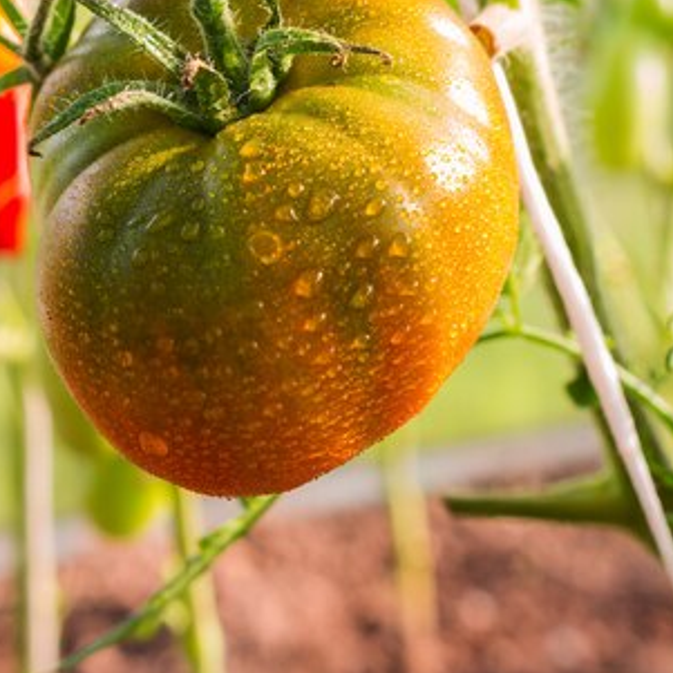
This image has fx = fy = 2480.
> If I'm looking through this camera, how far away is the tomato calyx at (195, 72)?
The depth is 36.7 cm.
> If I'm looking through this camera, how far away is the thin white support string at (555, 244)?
The depth is 42.2 cm.
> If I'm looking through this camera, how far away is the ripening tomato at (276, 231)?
The depth is 36.2 cm.
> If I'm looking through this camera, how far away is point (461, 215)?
The depth is 37.0 cm.
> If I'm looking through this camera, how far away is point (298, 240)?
The depth is 36.2 cm.
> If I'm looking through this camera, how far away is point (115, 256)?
The depth is 36.6 cm.
